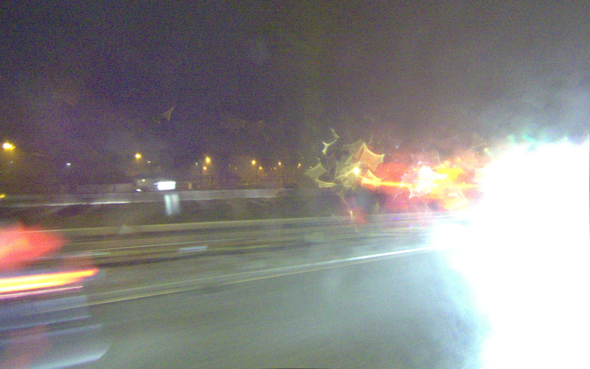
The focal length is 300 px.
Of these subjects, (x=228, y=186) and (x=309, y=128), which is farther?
(x=228, y=186)

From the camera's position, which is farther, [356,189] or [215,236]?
[356,189]

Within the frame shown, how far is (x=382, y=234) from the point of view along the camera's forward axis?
8271 mm

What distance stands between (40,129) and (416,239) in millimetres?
11410

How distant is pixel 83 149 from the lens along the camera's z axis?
10057 mm

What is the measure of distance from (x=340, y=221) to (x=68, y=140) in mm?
10244

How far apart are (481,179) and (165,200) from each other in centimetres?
2391

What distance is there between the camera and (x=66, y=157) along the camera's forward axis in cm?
1013

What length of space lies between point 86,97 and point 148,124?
2086 millimetres

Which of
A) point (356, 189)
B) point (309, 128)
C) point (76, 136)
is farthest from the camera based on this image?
point (356, 189)

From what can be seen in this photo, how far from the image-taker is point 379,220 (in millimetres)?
7446

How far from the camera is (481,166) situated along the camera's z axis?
80.1 ft

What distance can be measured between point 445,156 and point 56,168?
74.2 ft

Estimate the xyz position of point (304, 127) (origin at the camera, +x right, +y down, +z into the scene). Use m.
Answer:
(0.18, -1.37, 7.34)

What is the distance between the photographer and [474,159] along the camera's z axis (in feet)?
72.4

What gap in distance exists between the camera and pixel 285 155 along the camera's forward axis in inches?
721

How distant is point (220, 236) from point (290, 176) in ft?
46.3

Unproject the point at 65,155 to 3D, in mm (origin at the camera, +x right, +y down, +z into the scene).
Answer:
(-7364, -967, 9631)

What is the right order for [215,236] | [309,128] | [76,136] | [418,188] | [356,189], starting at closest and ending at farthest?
[215,236] → [309,128] → [76,136] → [356,189] → [418,188]

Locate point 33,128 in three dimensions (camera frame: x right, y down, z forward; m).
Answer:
(-7.81, -1.66, 8.97)

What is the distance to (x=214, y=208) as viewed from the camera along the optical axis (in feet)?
31.6

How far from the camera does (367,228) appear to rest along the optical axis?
917 cm
